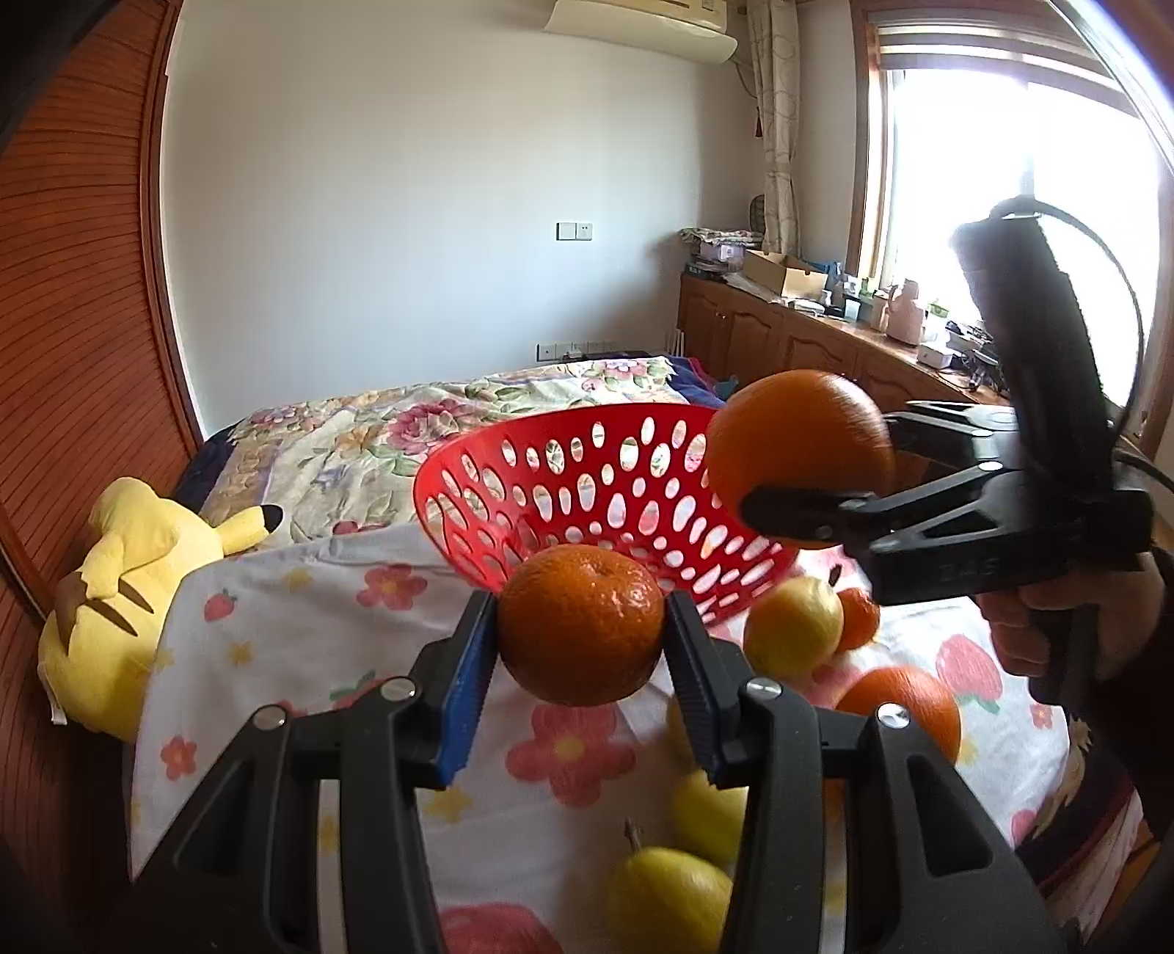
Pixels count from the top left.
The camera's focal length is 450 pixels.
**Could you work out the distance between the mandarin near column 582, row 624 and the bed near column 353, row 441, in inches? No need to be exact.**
43 inches

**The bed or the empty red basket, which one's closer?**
the empty red basket

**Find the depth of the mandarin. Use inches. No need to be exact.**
4 inches

